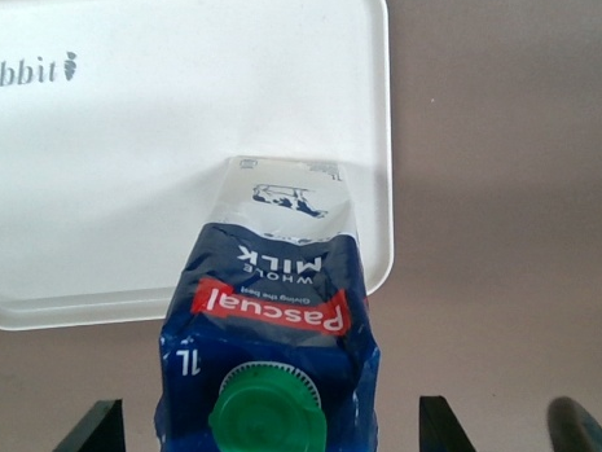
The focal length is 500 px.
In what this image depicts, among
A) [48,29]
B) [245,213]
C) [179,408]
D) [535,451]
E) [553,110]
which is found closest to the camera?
[179,408]

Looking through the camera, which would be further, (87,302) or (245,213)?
(87,302)

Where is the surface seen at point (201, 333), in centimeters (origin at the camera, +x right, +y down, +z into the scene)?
(-3.1, 3.3, 15.5)

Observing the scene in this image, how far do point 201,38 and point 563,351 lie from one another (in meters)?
0.35

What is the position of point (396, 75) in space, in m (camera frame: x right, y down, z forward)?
(0.060, -0.095, 0.315)

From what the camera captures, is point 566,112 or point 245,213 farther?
point 566,112

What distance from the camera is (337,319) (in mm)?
173

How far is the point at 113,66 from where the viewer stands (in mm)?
305

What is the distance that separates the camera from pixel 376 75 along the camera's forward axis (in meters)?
0.31

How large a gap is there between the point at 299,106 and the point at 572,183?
0.20 m

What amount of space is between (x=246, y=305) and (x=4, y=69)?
0.795 ft

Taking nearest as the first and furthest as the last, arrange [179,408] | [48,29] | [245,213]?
[179,408], [245,213], [48,29]

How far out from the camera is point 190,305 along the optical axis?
0.17 m

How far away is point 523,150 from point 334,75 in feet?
0.45

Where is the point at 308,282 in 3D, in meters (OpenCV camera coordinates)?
(0.003, 0.022, 0.193)

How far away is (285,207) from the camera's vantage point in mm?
251

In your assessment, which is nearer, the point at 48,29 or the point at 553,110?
the point at 48,29

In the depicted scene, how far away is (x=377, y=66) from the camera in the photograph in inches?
12.07

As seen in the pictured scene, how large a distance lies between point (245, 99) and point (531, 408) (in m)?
0.34

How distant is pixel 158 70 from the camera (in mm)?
306

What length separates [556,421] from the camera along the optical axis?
120 mm

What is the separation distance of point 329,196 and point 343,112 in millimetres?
73

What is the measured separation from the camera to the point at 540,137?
33.0 centimetres
